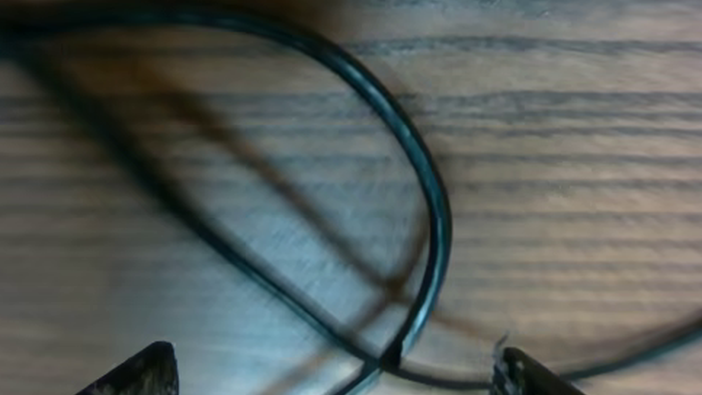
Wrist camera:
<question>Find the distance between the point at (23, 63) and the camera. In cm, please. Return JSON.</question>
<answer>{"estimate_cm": 8.7}</answer>
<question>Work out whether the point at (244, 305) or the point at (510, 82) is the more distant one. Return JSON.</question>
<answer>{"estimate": "point at (244, 305)"}</answer>
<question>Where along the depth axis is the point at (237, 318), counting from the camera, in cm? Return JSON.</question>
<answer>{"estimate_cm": 12.2}</answer>
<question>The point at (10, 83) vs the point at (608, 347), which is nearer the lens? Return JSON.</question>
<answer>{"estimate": "point at (10, 83)"}</answer>
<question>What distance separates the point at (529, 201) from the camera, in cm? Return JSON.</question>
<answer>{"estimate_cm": 11.1}</answer>
